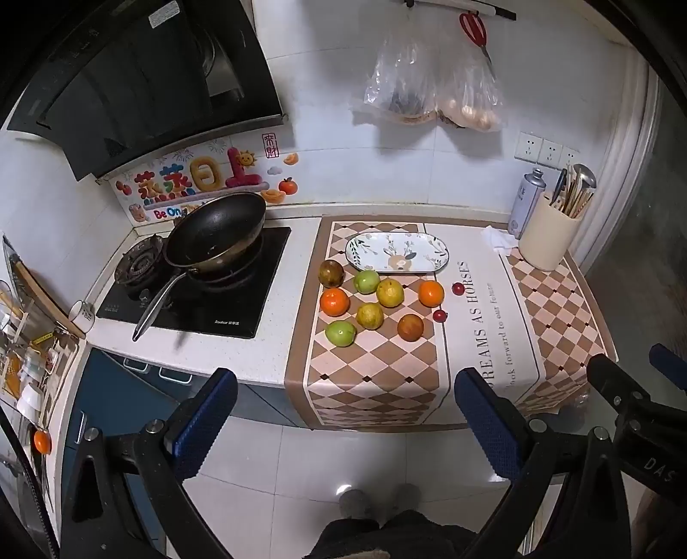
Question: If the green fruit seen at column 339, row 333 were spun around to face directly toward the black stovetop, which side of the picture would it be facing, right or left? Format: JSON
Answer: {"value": "left"}

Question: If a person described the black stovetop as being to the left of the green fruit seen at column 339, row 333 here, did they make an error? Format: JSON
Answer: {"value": "no"}

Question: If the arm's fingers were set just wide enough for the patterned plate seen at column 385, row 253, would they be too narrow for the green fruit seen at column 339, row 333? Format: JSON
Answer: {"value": "no"}

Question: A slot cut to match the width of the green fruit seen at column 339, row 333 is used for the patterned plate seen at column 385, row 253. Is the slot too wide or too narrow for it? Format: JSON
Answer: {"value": "too narrow"}

